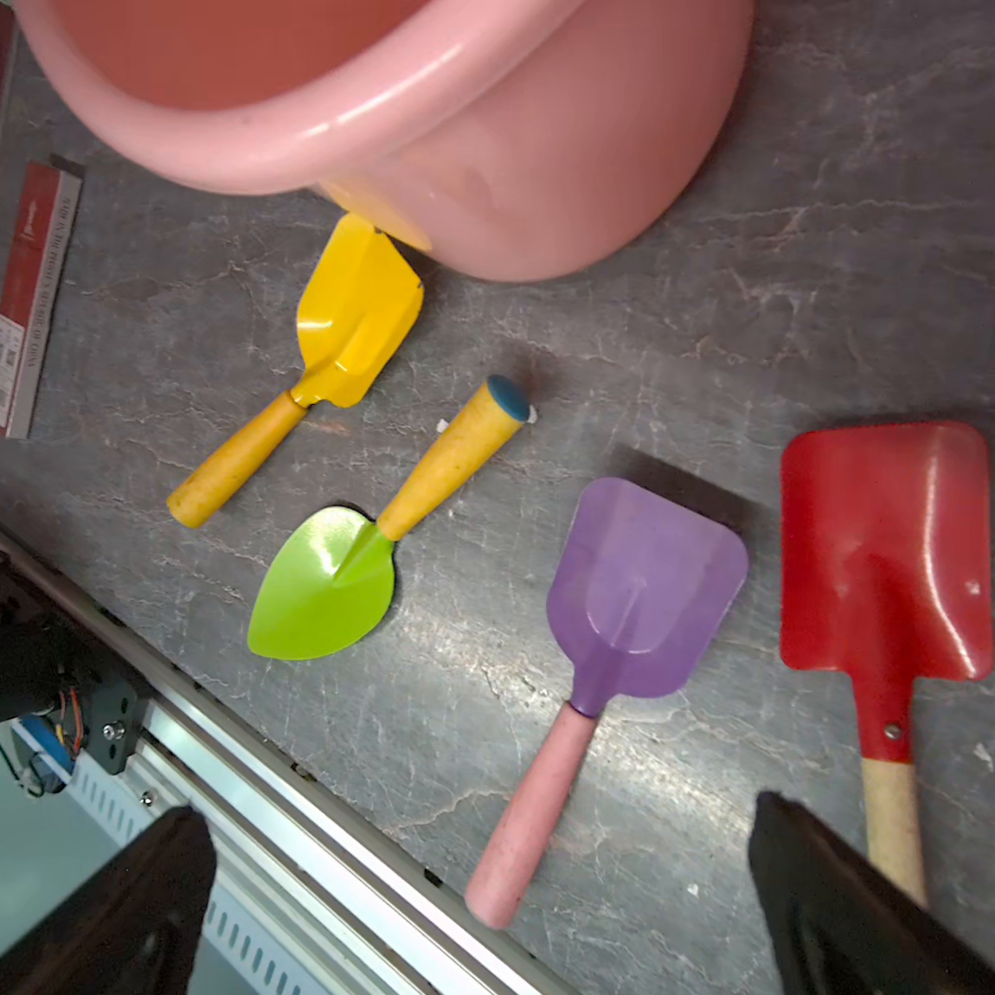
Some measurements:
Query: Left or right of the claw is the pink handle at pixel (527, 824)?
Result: right
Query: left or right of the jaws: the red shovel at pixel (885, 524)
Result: right
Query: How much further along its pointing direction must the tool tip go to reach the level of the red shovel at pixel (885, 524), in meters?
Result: approx. 0.135 meters
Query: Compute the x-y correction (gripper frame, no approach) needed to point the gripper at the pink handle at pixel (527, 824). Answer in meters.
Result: right by 0.023 meters, then down by 0.153 meters
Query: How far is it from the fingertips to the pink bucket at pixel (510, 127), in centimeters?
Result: approx. 15.2 centimeters
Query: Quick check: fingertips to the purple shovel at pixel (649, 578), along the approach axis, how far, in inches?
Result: approx. 6.2 inches
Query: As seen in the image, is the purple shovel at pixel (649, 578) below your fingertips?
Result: no
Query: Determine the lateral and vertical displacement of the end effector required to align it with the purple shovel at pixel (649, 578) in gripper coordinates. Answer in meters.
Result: right by 0.076 meters, then down by 0.054 meters
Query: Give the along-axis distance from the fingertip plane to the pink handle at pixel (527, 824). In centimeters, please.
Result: approx. 11.7 centimeters
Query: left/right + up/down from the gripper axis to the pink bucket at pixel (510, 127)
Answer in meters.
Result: right by 0.008 meters, then up by 0.102 meters
